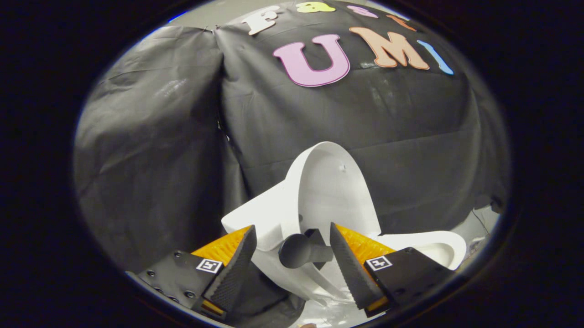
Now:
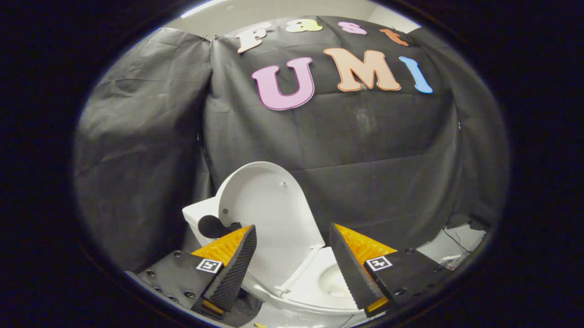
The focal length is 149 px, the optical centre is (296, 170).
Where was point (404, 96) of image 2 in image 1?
[433, 75]
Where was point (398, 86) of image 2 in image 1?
[427, 66]
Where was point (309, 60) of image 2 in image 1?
[336, 36]
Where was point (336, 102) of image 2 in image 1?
[374, 78]
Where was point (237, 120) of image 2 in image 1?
[265, 100]
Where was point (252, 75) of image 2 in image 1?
[274, 53]
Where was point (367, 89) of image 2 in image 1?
[401, 67]
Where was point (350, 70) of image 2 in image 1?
[382, 48]
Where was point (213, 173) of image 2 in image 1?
[243, 165]
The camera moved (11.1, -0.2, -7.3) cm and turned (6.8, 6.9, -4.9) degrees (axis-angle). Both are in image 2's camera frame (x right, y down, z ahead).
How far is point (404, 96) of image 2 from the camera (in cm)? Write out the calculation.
Same point in image 1: (433, 75)
Lens distortion: too large to triangulate
Depth ~ 49.5 cm
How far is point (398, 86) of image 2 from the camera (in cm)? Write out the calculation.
Same point in image 1: (427, 66)
Lens distortion: too large to triangulate
Depth ~ 47.9 cm
